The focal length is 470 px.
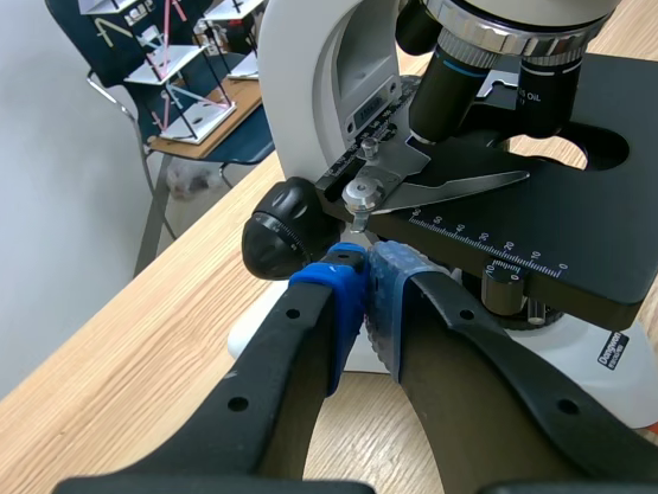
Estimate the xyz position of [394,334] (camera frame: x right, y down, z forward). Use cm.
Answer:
(1.6, 2.2, 11.5)

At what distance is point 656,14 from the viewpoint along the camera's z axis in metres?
0.564

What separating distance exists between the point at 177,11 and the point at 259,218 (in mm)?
1141

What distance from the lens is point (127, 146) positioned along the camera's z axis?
147.5 cm

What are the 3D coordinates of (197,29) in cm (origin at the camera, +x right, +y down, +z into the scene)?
(-34.8, -57.7, 125.0)

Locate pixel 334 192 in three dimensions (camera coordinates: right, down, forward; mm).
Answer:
(3, -25, 218)

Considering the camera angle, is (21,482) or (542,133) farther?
(21,482)

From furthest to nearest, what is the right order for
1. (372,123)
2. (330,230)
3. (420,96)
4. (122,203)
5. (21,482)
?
(122,203) > (21,482) > (330,230) > (372,123) > (420,96)

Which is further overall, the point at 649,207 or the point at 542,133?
the point at 542,133

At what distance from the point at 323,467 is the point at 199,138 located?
0.987 m

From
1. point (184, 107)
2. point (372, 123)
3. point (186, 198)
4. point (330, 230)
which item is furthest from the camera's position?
point (186, 198)

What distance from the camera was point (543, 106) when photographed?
0.183 m

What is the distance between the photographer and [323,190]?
0.705 feet

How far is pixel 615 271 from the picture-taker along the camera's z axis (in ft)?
0.505

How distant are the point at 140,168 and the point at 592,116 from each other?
1.505m

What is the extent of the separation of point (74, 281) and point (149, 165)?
39.9cm

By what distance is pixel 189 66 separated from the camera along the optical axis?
129.8 cm

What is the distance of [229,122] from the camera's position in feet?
3.887

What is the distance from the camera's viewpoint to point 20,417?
0.400 metres

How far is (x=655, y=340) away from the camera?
316 mm

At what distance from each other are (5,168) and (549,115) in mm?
1318

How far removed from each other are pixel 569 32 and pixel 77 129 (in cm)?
144.1

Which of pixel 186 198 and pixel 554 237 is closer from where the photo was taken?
pixel 554 237
